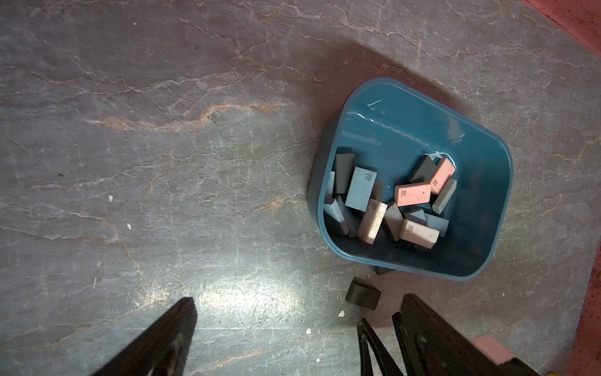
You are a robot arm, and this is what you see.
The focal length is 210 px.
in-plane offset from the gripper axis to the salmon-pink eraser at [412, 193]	right: 14.9 cm and down: 4.4 cm
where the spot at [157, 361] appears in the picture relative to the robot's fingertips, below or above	below
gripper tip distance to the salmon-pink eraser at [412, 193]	23.7 cm
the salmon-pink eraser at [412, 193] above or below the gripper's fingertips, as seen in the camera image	above
